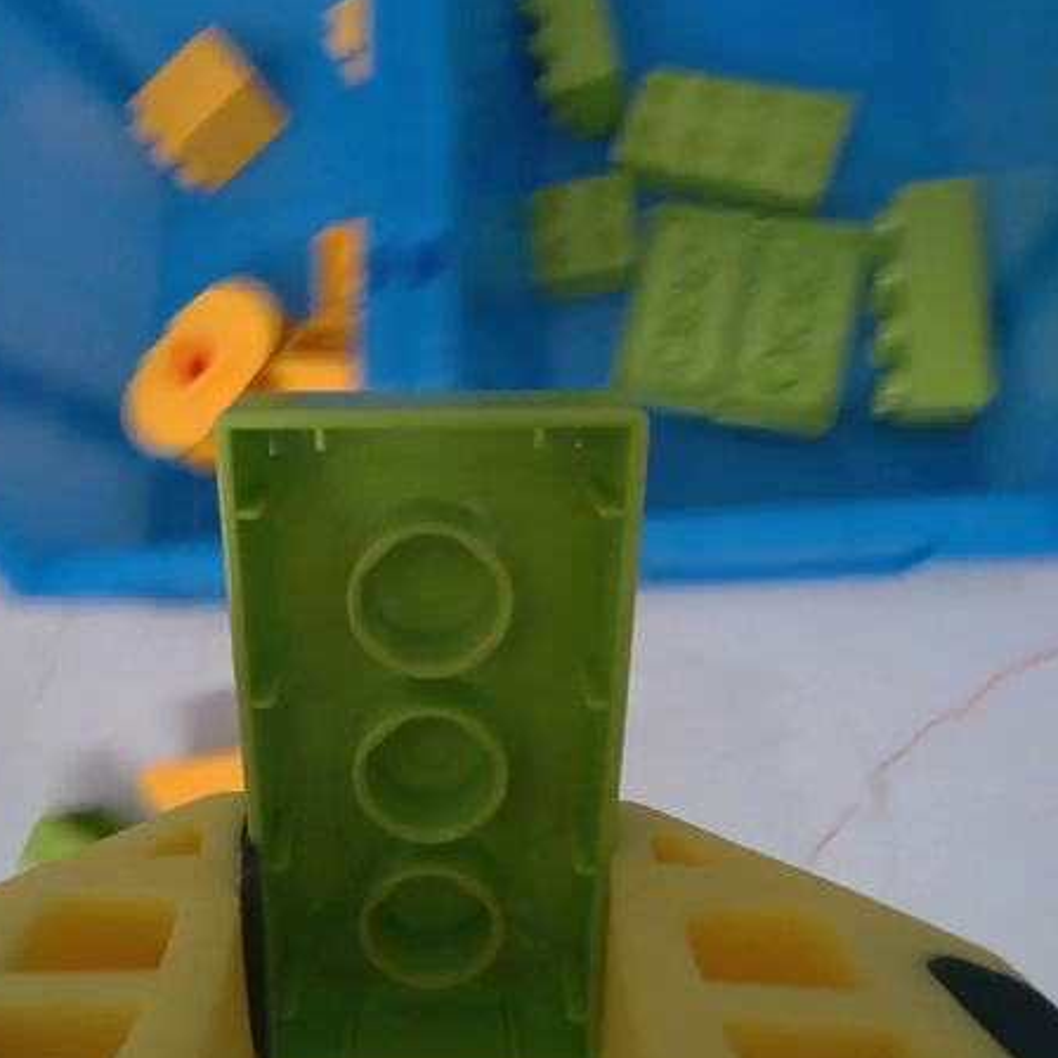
Prompt: Depth to the blue tray at <1011, 69>, please. In metres, please. Leave out the unit.
Response: 0.230

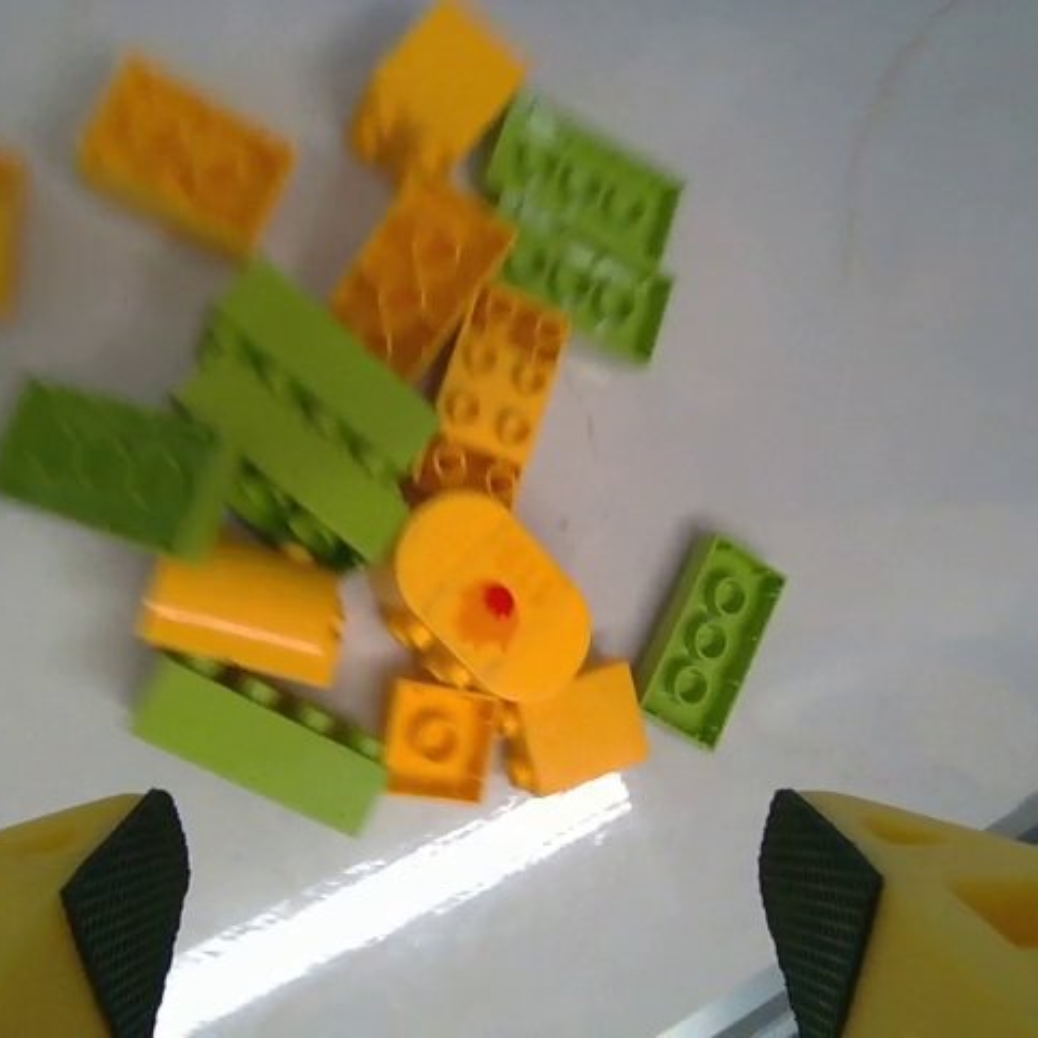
Prompt: Depth to the long lime brick at <267, 740>, please. In metres, please. Leave out the unit.
Response: 0.206

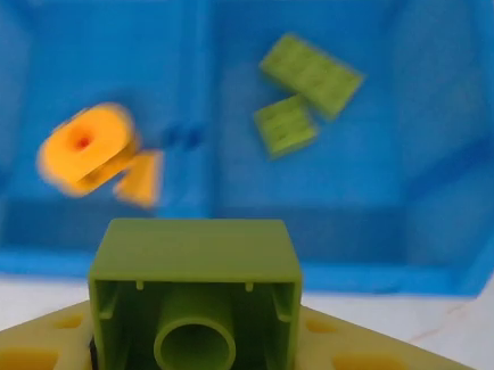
Prompt: Depth to the green brick at <287, 128>, please. In metres, please. Leave out the unit.
Response: 0.303

